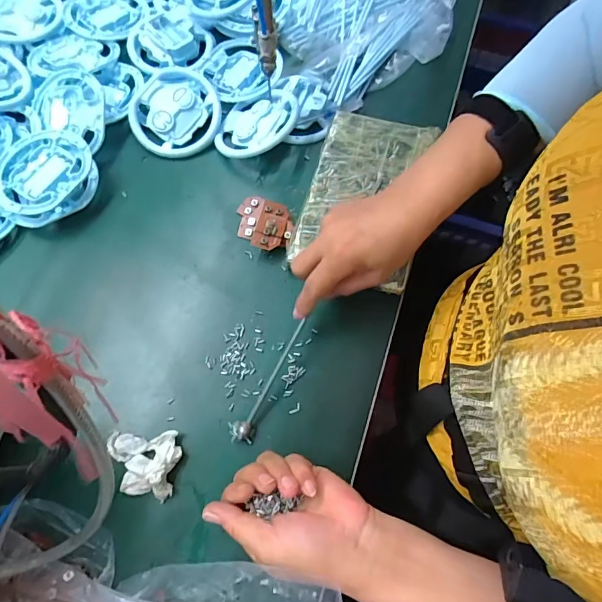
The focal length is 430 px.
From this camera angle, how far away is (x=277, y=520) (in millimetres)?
303

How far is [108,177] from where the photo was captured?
0.492 meters

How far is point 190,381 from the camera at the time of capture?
0.408 metres

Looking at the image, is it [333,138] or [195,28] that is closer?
[333,138]

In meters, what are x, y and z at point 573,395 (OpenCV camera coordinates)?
(0.135, 0.047, 0.211)

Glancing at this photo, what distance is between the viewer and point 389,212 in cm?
34.8

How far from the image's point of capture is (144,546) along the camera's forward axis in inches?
13.80

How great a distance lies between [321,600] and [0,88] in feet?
1.999

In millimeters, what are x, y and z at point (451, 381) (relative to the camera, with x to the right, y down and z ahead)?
(123, 66, 348)

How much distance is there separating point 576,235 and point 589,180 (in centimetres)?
2.8

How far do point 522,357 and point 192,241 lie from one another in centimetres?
34.2

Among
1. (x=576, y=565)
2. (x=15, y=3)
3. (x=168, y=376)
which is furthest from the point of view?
(x=15, y=3)

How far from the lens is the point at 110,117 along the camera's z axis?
50.6 cm

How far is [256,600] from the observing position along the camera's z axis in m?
0.284

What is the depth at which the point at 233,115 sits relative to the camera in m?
0.515

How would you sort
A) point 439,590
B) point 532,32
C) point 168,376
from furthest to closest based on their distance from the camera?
point 532,32 > point 168,376 > point 439,590

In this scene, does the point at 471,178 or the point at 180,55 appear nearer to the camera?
the point at 471,178

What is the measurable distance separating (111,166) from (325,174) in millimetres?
250

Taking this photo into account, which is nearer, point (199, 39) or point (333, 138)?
point (333, 138)

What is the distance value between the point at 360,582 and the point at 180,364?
0.239m

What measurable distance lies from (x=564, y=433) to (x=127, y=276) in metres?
0.400

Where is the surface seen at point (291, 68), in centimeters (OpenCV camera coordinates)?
(-1.2, -30.6, 56.4)

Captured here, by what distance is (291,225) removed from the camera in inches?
18.15
